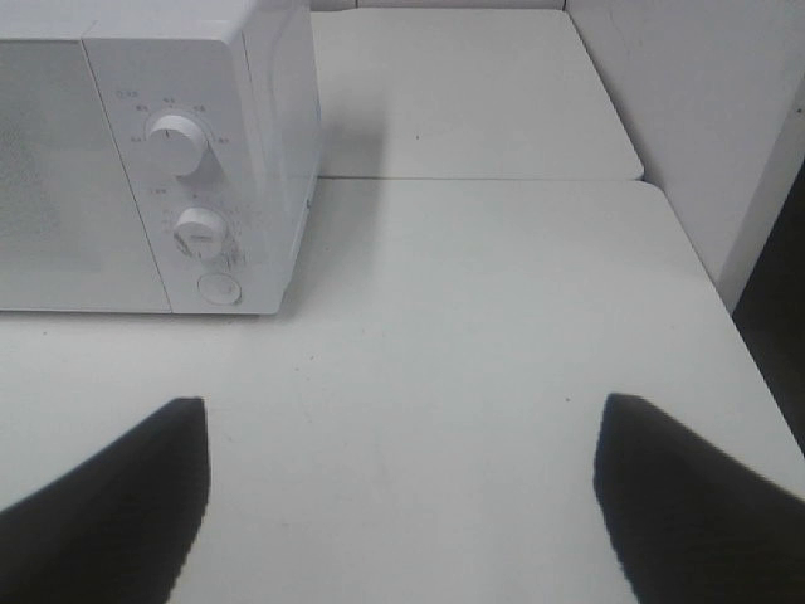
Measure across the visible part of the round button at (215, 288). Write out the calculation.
Physical size ~ 3.4 cm
Edge pixels: (199, 288), (240, 288)
Size in the image = 240 - 199 = 41 px
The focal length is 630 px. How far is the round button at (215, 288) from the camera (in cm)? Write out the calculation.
Depth = focal length * physical size / size in the image = 630 * 3.4 / 41 = 52.2 cm
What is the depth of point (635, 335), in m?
0.546
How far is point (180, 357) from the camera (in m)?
0.525
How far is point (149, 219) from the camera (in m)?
0.478
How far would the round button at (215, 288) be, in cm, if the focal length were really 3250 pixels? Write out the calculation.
Depth = focal length * physical size / size in the image = 3250 * 3.4 / 41 = 269.5 cm
